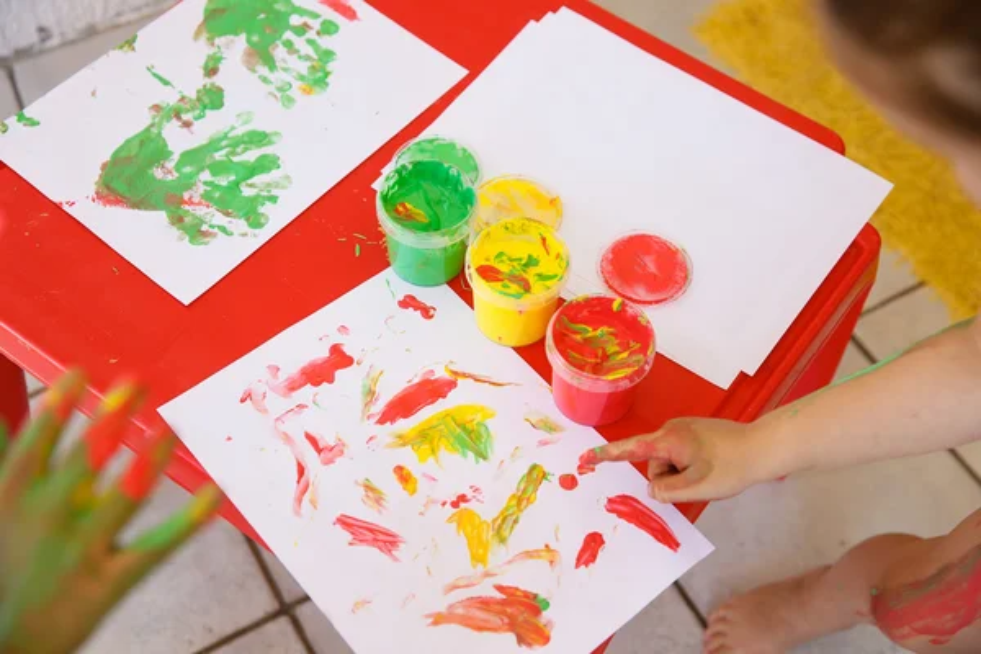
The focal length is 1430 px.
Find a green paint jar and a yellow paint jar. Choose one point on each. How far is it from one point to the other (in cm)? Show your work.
Green paint jar: at (425, 219), depth ≈ 98.0 cm
Yellow paint jar: at (517, 280), depth ≈ 94.7 cm
Gap in the image plane ≈ 7.5 cm
Depth gap = 98.0 − 94.7 = 3.3 cm
Distance = √(gap in the image plane² + depth gap²) = √(7.5² + 3.3²) = 8.2 cm
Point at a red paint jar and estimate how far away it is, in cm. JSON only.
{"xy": [599, 357], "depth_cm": 93.0}
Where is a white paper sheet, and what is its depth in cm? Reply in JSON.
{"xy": [669, 183], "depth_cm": 104.4}
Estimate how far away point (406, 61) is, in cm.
109.3
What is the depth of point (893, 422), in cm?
90.8
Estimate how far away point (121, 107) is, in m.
1.060
